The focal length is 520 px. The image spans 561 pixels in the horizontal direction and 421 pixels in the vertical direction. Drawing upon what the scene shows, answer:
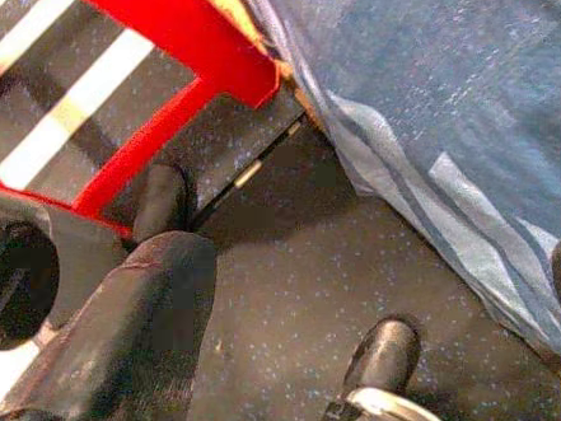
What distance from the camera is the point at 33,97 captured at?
734mm

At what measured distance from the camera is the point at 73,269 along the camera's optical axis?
0.408 m

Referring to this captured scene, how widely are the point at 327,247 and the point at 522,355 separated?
0.260 metres

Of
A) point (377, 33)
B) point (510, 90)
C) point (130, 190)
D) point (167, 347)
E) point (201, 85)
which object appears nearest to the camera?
point (167, 347)

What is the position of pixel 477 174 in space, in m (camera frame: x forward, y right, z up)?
(0.230, 0.091, 0.016)

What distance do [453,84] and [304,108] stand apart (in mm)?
465

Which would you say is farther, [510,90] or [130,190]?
[130,190]

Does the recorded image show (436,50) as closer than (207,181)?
Yes

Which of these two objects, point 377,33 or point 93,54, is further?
point 93,54

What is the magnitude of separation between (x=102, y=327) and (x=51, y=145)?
730 mm

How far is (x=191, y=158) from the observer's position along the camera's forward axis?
27.03 inches

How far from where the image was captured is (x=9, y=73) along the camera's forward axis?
0.742m

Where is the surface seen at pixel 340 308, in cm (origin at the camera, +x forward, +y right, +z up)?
(63.2, 7.4, -12.0)

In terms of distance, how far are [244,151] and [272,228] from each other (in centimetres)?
10.5

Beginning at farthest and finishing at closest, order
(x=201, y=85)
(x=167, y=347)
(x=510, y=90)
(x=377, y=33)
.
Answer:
(x=201, y=85) > (x=377, y=33) > (x=510, y=90) > (x=167, y=347)

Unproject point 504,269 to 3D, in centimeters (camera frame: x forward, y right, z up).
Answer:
(31.9, 14.3, -3.7)

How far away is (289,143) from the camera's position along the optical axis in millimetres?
653

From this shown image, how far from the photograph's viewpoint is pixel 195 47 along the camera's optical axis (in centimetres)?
48.8

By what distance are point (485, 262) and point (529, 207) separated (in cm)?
12.0

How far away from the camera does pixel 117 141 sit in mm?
700

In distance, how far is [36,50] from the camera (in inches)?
28.78

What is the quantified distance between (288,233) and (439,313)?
0.208 meters

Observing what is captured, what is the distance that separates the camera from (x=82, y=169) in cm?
71.5
